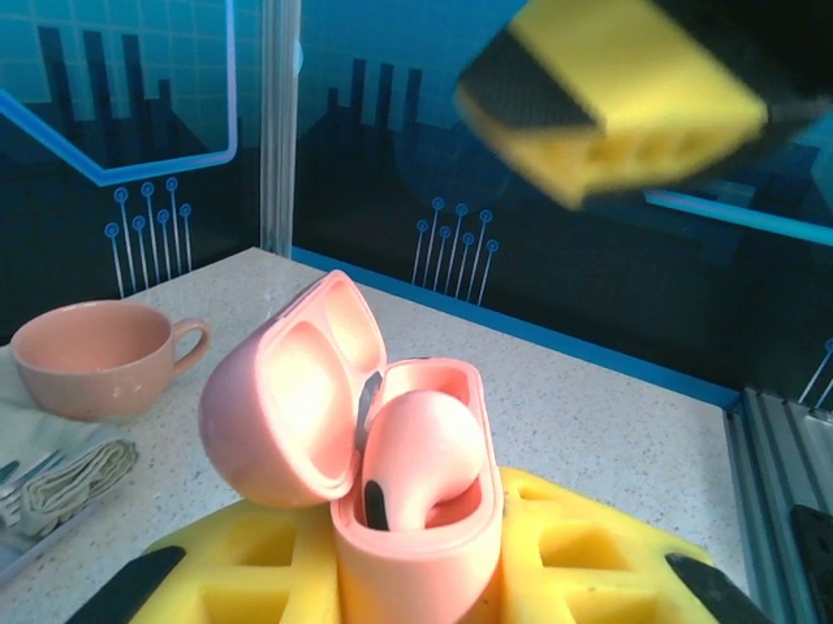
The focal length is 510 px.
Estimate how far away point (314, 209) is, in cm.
82.5
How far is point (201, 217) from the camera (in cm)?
71.5
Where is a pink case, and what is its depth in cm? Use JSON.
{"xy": [300, 356], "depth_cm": 7.0}
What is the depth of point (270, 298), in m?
0.679
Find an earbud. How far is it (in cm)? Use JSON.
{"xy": [426, 449], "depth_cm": 5.8}
